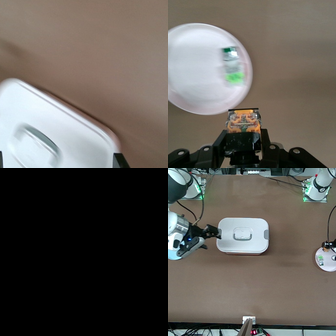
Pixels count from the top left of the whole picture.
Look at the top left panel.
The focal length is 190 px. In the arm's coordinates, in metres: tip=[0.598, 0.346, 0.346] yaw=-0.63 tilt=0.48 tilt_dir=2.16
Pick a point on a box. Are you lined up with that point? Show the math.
Box: at (61, 122)
Spot straight below the gripper: (126, 116)
Offset right in the image ~ -0.101 m
Offset up in the image ~ 0.001 m
Image right, in the arm's axes = (cos(yaw), sin(yaw)) = (cos(-0.63), sin(-0.63)) = (0.808, -0.589)
Image up, in the arm's axes = (-sin(yaw), cos(yaw)) = (0.589, 0.808)
Move = offset right * image right + offset up * image up = -0.101 * (0.808, -0.589) + 0.001 * (0.589, 0.808) = (-0.081, 0.060) m
Target = tip + move = (0.598, 0.346) + (-0.081, 0.060) = (0.517, 0.406) m
Length of the move = sqrt((-0.081)**2 + 0.060**2) = 0.101 m
Lined up (within 0.02 m)? 0.101 >= 0.02, so no
